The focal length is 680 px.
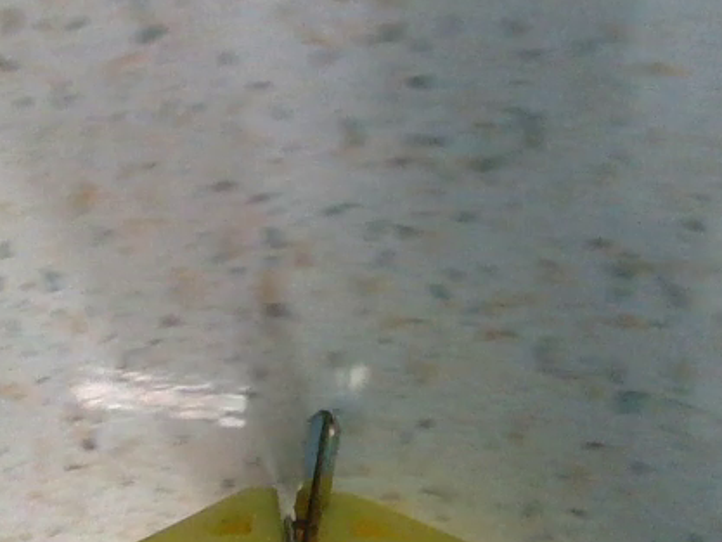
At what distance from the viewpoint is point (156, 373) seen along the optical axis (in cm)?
9.1

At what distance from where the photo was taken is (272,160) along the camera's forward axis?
79mm

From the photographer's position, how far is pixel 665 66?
0.07 metres

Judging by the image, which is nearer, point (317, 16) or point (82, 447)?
point (317, 16)

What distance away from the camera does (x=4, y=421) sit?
0.10m

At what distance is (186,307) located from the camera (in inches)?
3.41

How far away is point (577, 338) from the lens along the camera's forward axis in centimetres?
8.0

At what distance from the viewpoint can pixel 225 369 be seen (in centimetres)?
8.9

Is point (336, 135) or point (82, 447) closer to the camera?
point (336, 135)

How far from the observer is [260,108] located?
0.08 meters

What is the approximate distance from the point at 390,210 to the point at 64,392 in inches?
2.15

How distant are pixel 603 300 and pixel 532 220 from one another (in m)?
0.01

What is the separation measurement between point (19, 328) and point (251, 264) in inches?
1.47

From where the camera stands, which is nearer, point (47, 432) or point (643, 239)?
point (643, 239)

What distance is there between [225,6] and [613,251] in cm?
5.0

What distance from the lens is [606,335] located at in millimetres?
79

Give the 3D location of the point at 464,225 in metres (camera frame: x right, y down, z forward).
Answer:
(0.011, -0.005, 0.078)

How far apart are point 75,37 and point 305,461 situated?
61mm

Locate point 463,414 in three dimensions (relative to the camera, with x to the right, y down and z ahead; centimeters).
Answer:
(1.2, 1.8, 8.5)

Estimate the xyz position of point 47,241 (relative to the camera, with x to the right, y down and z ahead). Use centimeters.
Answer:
(-4.2, -0.4, 8.7)

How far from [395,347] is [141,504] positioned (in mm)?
48
